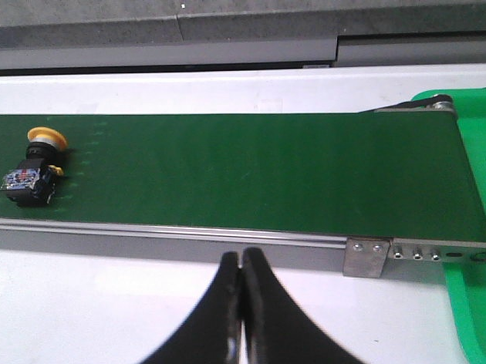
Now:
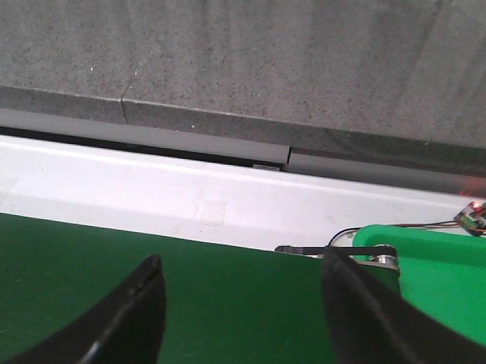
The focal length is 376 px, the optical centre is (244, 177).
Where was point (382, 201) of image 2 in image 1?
[434, 77]
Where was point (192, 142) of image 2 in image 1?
[243, 50]
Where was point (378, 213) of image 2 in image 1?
[431, 87]
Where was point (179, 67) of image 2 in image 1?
out of view
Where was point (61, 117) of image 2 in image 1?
[126, 48]
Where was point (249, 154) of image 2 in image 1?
[298, 55]
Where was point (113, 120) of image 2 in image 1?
[171, 39]
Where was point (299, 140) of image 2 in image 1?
[346, 26]
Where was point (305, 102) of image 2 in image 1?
out of view
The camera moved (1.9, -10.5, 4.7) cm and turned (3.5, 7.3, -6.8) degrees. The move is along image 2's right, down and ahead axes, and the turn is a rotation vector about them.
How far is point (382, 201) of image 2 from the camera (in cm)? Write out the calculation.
Same point in image 1: (434, 77)
Lens distortion: small
Corrected for the turn = (434, 77) rotated by (-3.5, -7.3, 6.8) degrees = (384, 125)
Shift in y = 125 - 201 = -76 px
Pixels from centre = 125 - 177 = -52 px
Depth = (focal length * move down - pixels from centre * move ahead) / shift = (376 * (-10.5) - (-52) * 4.7) / (-76) = (-3948 - (-244.4)) / (-76) = -3703.6 / (-76) = 48.7 cm
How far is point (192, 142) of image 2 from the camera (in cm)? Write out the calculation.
Same point in image 1: (243, 50)
Lens distortion: small
Corrected for the turn = (243, 50) rotated by (-3.5, -7.3, 6.8) degrees = (209, 72)
Shift in y = 72 - 142 = -70 px
Pixels from centre = 72 - 177 = -105 px
Depth = (focal length * move down - pixels from centre * move ahead) / shift = (376 * (-10.5) - (-105) * 4.7) / (-70) = (-3948 - (-493.5)) / (-70) = -3454.5 / (-70) = 49.4 cm
